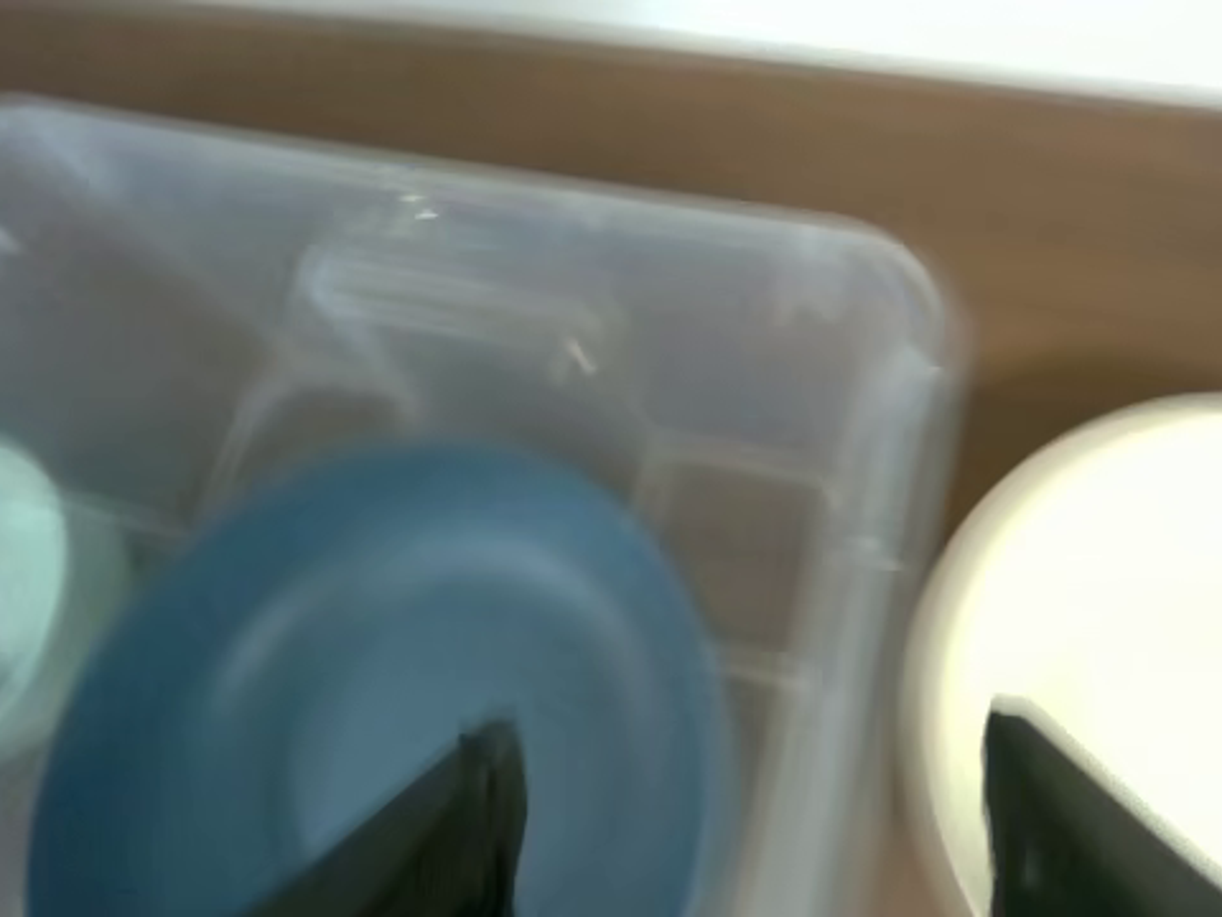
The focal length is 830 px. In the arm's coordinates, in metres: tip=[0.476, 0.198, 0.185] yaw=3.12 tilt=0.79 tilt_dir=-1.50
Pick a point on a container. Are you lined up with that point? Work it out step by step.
Container: pixel (227, 304)
Going straight down, the gripper lands at: (783, 762)
Offset right in the picture ≈ -0.192 m
Offset up in the picture ≈ 0.149 m
Picture right, in the arm's axes = (cos(yaw), sin(yaw)) = (cos(3.12), sin(3.12)) = (-1.000, 0.022)
Picture up, in the arm's axes = (-sin(yaw), cos(yaw)) = (-0.022, -1.000)
Move = offset right × picture right + offset up × picture up = -0.192 × (-1.000, 0.022) + 0.149 × (-0.022, -1.000) = (0.189, -0.153) m
New position = tip + move = (0.476, 0.198) + (0.189, -0.153) = (0.665, 0.045) m
Distance to move = √(0.189² + (-0.153)²) = 0.243 m
Lined up (within 0.02 m)? 0.243 ≥ 0.02, so no
